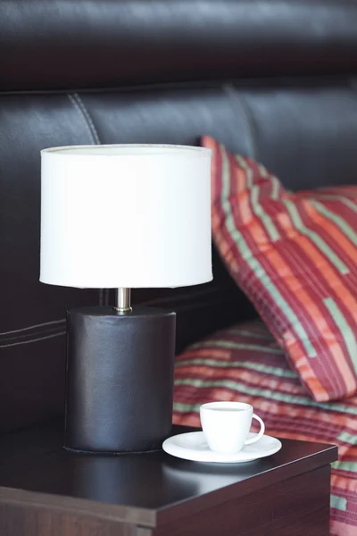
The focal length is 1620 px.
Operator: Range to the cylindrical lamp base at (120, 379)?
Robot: 188.1 cm
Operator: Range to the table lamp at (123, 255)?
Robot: 181.7 cm
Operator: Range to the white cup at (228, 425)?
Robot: 184.2 cm
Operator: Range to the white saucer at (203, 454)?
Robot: 184.6 cm
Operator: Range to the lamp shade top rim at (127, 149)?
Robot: 198.8 cm
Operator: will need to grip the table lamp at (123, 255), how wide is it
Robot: 19.0 cm
